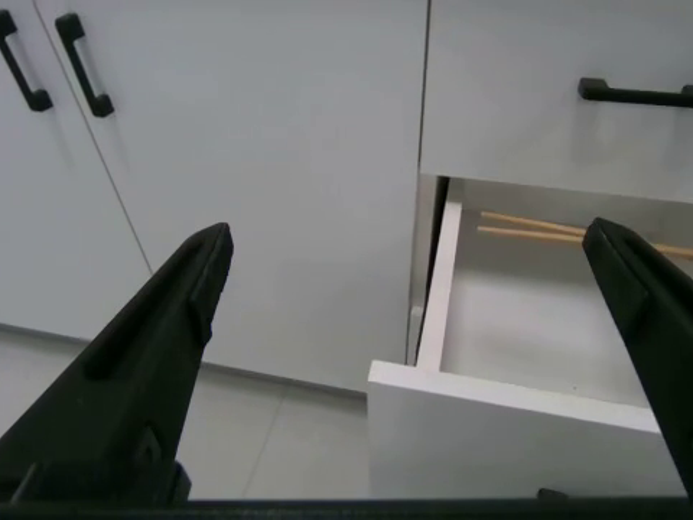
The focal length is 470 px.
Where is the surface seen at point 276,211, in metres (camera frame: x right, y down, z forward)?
(-0.083, -0.057, 0.572)

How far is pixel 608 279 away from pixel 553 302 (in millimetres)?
505

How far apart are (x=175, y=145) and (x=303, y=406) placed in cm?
51.2

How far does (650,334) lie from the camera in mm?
100

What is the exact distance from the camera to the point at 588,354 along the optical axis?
1.726 ft

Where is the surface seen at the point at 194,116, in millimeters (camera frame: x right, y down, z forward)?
(-161, -152, 518)

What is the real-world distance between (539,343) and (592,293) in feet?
0.373

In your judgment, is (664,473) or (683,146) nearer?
(664,473)

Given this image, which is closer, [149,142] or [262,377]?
[149,142]

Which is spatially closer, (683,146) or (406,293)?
(683,146)

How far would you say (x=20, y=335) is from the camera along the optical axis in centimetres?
99.0

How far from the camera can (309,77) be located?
0.458 meters

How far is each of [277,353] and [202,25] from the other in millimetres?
468

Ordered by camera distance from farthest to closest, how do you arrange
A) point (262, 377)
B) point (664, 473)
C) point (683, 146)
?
1. point (262, 377)
2. point (683, 146)
3. point (664, 473)

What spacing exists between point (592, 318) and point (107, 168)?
0.616 m

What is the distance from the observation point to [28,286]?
801 mm

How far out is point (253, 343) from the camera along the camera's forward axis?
2.449 feet

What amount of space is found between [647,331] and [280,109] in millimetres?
441

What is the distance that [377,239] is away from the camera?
1.838ft

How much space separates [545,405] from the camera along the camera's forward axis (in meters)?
0.301

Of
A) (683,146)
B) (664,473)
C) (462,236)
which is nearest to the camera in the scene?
(664,473)

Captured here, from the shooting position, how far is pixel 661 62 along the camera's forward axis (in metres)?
0.375

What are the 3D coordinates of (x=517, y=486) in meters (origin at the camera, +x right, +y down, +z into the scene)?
(0.134, 0.177, 0.362)
